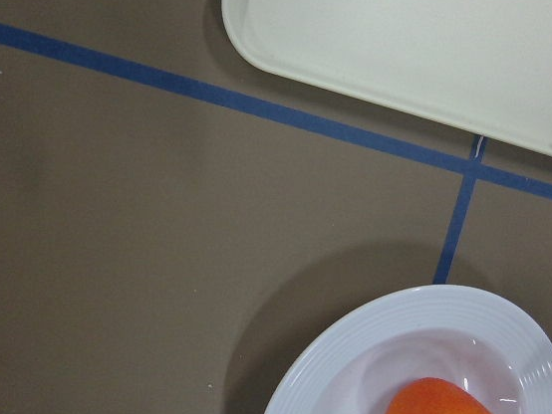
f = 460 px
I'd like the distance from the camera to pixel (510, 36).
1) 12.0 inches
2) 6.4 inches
1

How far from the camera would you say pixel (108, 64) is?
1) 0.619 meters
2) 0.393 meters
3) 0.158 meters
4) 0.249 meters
4

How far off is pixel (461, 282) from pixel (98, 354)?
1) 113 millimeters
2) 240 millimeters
2

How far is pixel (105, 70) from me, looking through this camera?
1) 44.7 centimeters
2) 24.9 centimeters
2

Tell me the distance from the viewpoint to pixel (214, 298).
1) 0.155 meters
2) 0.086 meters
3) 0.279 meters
3

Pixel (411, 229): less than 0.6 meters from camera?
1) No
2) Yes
2

